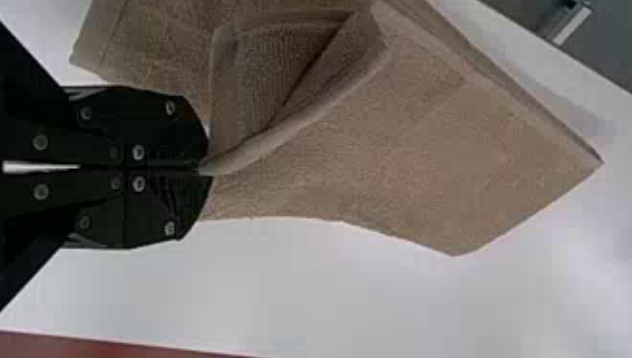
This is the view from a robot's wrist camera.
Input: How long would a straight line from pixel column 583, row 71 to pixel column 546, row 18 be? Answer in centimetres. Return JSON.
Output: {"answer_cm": 94.1}
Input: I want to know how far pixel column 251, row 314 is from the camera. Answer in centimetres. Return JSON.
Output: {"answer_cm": 56.4}
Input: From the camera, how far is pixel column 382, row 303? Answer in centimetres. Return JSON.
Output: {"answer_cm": 56.3}
